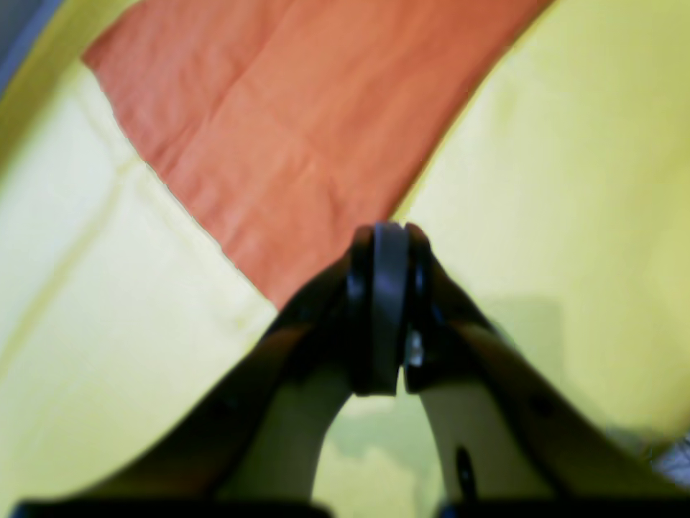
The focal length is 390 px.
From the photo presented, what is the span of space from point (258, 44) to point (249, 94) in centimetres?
4.2

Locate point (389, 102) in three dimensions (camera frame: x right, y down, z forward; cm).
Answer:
(2.7, -9.2, 23.0)

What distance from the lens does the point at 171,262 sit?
0.290m

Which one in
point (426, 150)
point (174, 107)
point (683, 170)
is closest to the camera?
point (683, 170)

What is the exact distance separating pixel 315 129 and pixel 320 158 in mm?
21

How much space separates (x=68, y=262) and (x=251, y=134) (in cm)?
20.1

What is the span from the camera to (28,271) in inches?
14.74

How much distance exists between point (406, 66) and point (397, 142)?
0.155 ft

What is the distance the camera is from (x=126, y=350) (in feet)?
0.974

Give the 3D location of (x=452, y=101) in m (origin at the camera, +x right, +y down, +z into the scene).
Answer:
(0.059, -0.086, 0.208)

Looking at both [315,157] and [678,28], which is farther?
[315,157]

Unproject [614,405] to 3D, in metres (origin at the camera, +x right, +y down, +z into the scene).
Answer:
(0.110, 0.060, 0.148)

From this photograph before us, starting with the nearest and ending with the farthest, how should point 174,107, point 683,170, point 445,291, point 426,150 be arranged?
point 445,291
point 683,170
point 426,150
point 174,107

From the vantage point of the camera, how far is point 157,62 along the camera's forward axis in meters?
0.353

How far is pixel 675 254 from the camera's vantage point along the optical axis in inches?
5.80

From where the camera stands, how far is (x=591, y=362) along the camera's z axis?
15.4 centimetres

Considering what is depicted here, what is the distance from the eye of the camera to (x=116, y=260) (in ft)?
1.048

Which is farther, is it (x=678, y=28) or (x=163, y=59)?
(x=163, y=59)

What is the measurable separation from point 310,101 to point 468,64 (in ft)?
0.340

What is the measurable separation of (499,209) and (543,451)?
152mm

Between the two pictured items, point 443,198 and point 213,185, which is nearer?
point 443,198

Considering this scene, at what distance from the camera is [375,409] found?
8.13 inches

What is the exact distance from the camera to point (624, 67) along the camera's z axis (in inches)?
6.52
